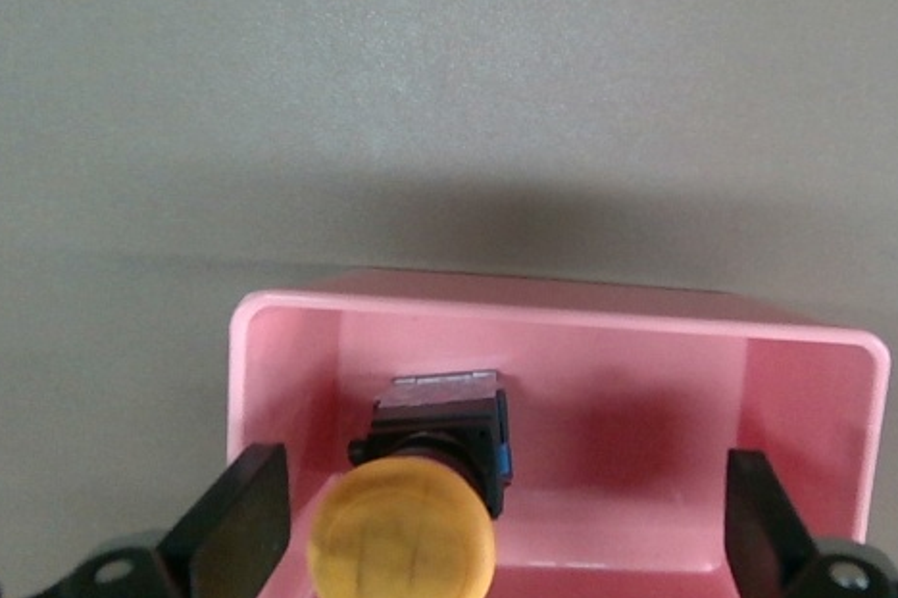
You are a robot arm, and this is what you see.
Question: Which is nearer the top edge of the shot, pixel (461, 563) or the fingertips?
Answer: the fingertips

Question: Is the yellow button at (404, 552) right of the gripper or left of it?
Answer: left

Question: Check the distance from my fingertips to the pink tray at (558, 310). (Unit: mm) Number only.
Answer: 36

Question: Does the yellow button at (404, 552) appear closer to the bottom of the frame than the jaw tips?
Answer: yes

